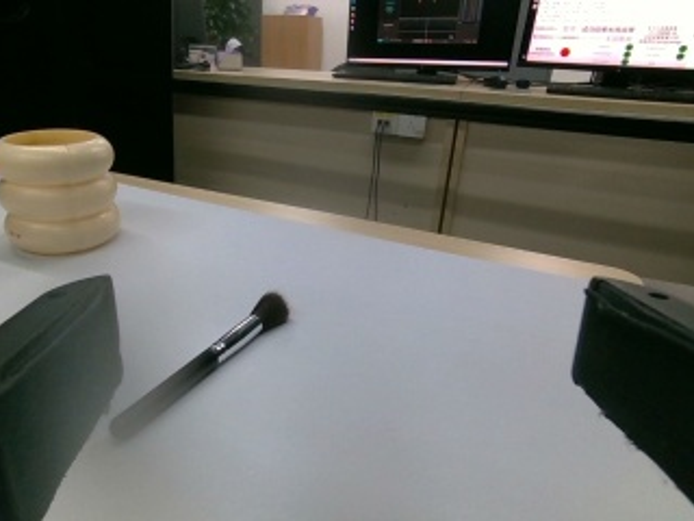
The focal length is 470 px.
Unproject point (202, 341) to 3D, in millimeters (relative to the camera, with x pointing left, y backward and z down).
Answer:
(97, -309, 55)

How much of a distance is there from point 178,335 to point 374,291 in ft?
0.53

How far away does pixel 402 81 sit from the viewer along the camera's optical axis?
168.9 cm

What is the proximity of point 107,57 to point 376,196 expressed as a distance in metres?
0.92

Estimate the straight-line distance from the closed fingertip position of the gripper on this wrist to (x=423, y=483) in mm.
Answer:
152

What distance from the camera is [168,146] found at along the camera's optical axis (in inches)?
59.17

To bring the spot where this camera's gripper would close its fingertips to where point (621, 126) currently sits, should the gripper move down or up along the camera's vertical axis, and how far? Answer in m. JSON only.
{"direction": "up", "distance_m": 0.290}

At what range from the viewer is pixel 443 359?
0.32 meters

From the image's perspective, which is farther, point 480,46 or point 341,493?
point 480,46

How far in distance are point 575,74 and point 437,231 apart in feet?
2.42

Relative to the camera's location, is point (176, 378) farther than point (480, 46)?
No

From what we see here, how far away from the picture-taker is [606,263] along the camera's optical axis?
1538 mm

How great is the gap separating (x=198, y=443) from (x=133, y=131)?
133.0 cm

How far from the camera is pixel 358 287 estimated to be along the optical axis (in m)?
0.40

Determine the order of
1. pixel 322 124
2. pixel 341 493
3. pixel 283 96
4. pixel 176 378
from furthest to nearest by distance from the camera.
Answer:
pixel 322 124, pixel 283 96, pixel 176 378, pixel 341 493

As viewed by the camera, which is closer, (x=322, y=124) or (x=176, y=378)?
(x=176, y=378)

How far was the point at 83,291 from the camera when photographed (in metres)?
0.07

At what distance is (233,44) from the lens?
1984mm

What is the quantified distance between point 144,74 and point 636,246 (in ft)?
5.11

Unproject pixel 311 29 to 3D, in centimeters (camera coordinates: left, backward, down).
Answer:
(16.7, -214.2, -105.8)

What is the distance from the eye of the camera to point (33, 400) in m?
0.06

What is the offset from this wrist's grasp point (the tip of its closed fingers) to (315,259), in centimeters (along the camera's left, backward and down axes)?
(2.9, -33.0, -0.9)

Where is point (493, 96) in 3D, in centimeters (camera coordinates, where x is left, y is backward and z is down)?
(-42.1, -141.0, -47.6)

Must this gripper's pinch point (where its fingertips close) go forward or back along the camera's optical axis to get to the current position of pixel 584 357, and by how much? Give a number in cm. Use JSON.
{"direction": "back", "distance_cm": 2.3}

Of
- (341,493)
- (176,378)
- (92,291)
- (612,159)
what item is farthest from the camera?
(612,159)

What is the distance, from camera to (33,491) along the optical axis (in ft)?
0.19

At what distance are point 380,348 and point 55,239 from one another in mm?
300
